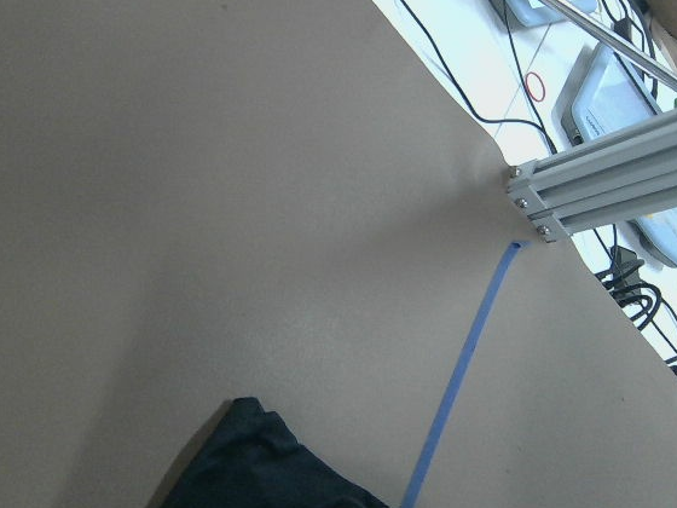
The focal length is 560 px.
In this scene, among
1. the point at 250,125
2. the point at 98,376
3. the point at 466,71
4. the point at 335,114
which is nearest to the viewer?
the point at 98,376

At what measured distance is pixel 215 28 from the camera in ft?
1.111

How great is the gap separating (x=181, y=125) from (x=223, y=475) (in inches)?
7.39

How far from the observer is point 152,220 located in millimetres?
290

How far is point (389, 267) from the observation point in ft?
1.241

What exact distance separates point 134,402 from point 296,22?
0.263m

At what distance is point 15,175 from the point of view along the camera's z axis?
10.06 inches

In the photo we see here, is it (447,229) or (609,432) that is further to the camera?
(609,432)

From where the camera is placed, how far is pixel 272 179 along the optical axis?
0.340 m

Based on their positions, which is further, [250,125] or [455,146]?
[455,146]

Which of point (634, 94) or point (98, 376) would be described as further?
point (634, 94)

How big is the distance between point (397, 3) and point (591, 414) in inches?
17.96

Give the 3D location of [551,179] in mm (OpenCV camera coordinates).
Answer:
(165, -58, 439)

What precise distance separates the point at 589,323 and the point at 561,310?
1.62 inches

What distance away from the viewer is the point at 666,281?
836 mm

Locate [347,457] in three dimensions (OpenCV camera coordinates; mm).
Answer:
(5, 118, 328)

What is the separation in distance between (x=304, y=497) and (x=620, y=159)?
30.6cm

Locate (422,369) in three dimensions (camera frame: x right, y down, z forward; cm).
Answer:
(5.5, 7.6, 37.5)

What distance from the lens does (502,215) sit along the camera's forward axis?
46.5 centimetres

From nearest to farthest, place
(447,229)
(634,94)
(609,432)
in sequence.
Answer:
1. (447,229)
2. (609,432)
3. (634,94)

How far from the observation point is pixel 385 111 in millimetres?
411

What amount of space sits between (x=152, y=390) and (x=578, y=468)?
1.144 ft

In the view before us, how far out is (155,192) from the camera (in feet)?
0.966
